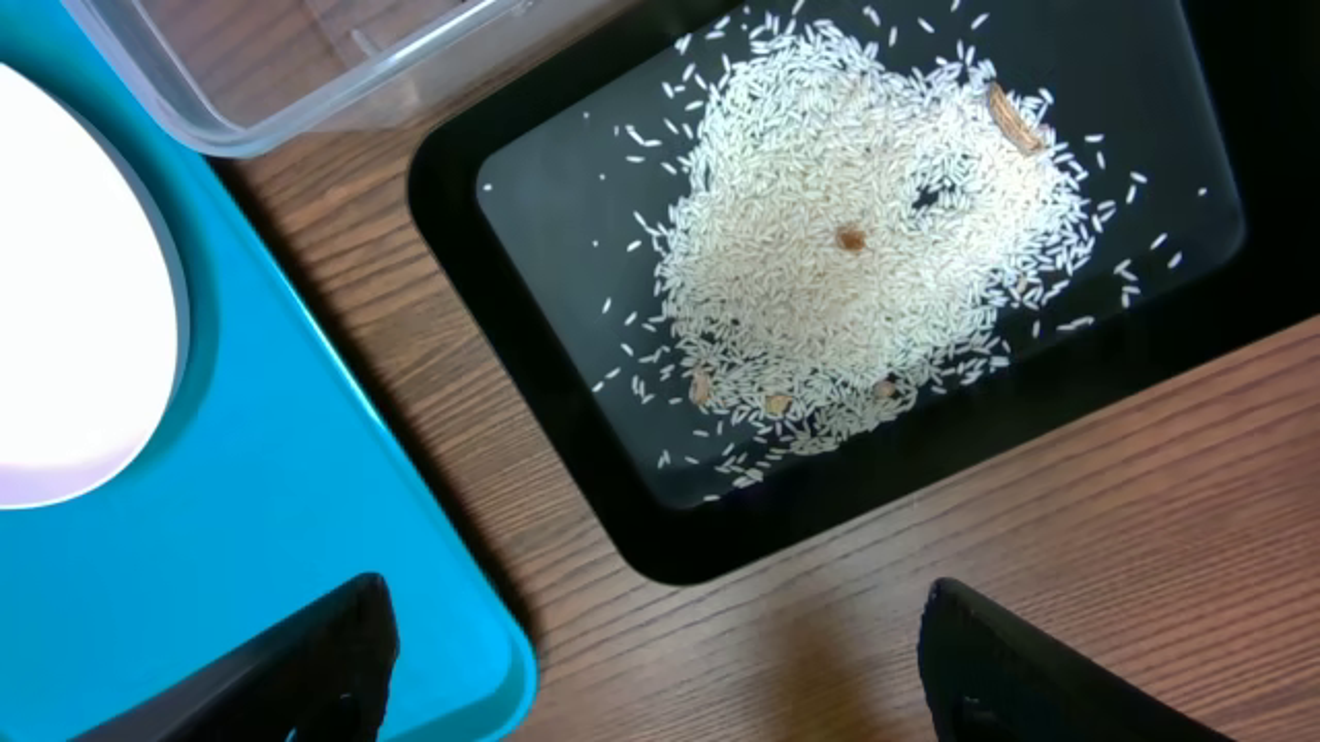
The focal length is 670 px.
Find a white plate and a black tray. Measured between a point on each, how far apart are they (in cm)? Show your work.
White plate: pixel (93, 308), depth ≈ 26.6 cm
Black tray: pixel (685, 543), depth ≈ 28.5 cm
Offset in the image plane ≈ 25.9 cm
Depth offset = 28.5 − 26.6 = 1.9 cm
Straight-line distance = √(offset in the image plane² + depth offset²) = √(25.9² + 1.9²) = 26.0 cm
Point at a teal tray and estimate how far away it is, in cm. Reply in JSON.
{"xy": [273, 501], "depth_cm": 29.9}
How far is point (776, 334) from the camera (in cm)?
26.8
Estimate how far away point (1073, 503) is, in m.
0.287
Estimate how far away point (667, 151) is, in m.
0.249
